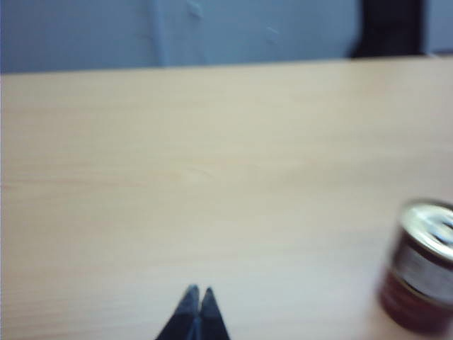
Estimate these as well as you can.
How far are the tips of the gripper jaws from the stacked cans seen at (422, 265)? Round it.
The gap is 7in.
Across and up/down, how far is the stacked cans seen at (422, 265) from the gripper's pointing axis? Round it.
Go 5in right and 3in down.
